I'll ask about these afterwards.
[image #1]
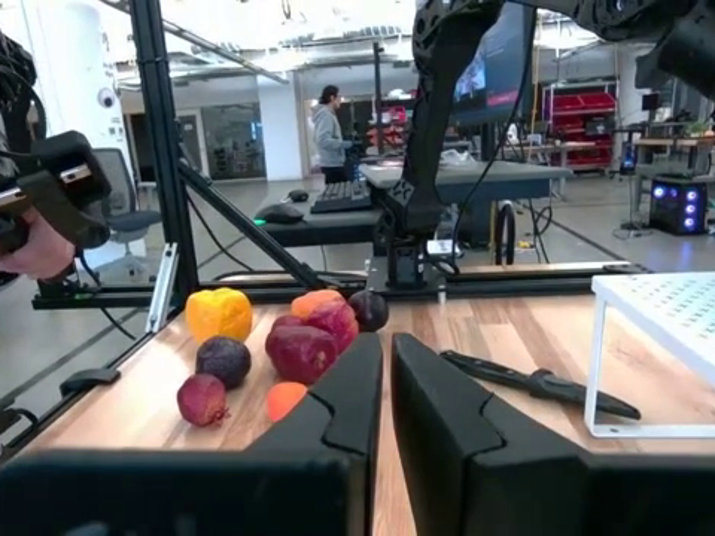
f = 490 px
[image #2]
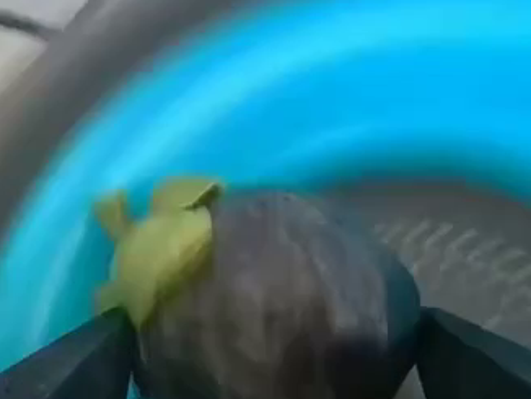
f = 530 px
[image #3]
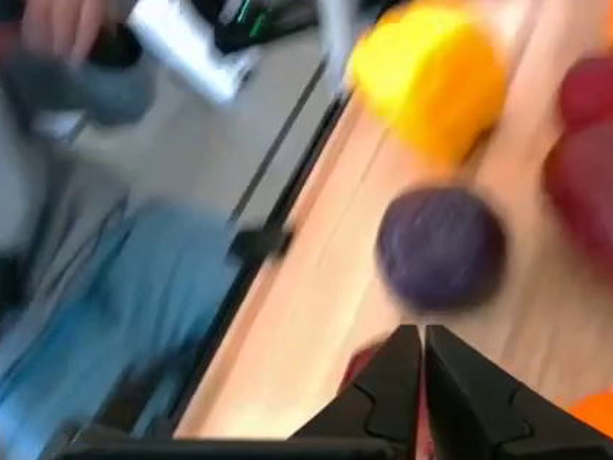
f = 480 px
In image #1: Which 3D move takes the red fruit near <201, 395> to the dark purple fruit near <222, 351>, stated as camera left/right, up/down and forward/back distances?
Right: 0.5 cm, then up: 3.0 cm, then forward: 6.1 cm

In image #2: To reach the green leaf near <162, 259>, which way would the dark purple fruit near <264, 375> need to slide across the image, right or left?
Left

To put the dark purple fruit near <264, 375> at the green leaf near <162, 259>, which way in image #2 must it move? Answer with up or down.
Up

